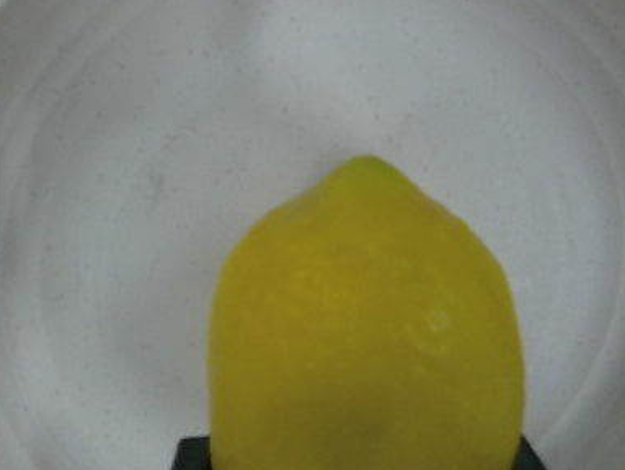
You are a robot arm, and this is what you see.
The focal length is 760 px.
The plate at <95, 217> or the lemon at <363, 366>: which one is farther away from the camera? Reply in plain English.
Answer: The plate, by depth.
The point at <558, 410> or the point at <18, 198>: which one is farther away from the camera? Reply in plain English.
Answer: The point at <558, 410>, by depth.
The point at <224, 353> or the point at <56, 390>: which one is farther away from the camera? Reply in plain English.
Answer: The point at <56, 390>, by depth.
what depth is the point at <203, 168> at
Answer in inches. Reply in plain English.
Answer: It's roughly 6.8 inches from the lens.
Length of the straight line joining the plate at <95, 217> and the lemon at <363, 366> (inches)? Reply in plain English.
Answer: Estimated: 3.1 inches.
Length of the straight line joining the point at <203, 168> and the point at <56, 390> (inches)? Reply in plain English.
Answer: About 2.5 inches, straight-line.
